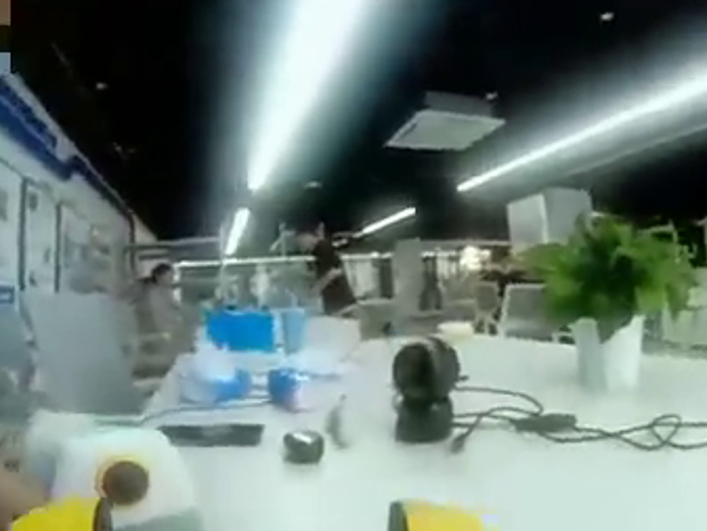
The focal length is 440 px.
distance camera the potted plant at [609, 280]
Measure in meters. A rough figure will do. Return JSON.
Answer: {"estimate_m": 0.7}
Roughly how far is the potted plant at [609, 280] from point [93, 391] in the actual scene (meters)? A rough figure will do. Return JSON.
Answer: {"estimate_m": 1.3}
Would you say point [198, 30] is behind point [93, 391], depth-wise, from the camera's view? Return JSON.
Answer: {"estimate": true}
